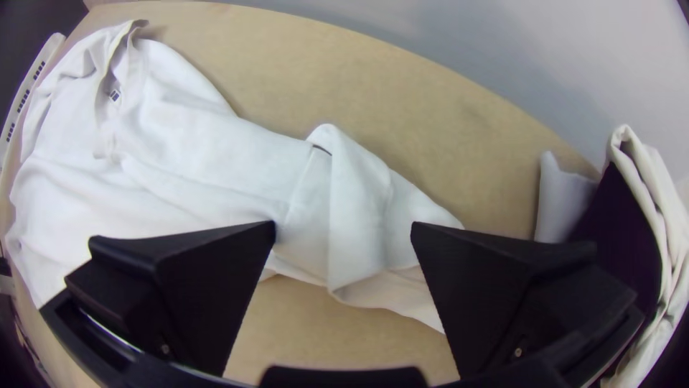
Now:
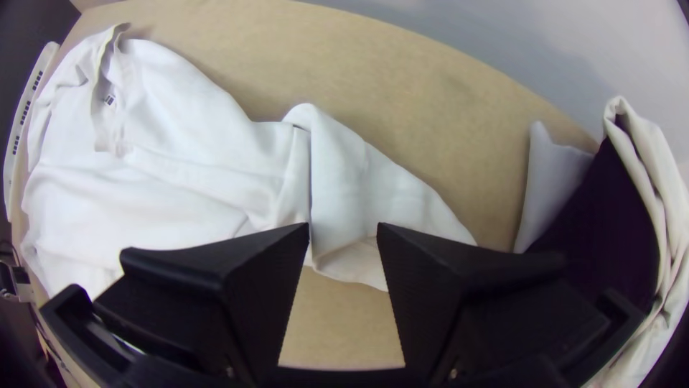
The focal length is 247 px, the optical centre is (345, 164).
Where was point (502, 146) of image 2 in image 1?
[515, 174]
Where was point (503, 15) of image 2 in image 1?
[511, 48]
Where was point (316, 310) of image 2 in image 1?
[336, 338]
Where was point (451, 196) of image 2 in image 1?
[470, 222]
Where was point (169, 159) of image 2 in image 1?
[181, 170]
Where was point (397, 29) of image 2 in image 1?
[418, 58]
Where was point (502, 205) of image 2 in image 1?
[515, 230]
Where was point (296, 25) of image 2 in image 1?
[319, 45]
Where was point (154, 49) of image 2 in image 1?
[166, 52]
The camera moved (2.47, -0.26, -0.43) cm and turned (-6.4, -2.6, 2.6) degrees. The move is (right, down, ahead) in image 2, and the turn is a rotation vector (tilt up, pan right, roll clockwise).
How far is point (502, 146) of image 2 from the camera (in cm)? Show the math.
Match in image 1: (515, 174)
Lens distortion: too large to triangulate
Depth by eye ~ 17.2 cm
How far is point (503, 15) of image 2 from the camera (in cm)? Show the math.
Match in image 1: (511, 48)
Lens distortion: too large to triangulate
Depth by eye ~ 22.3 cm
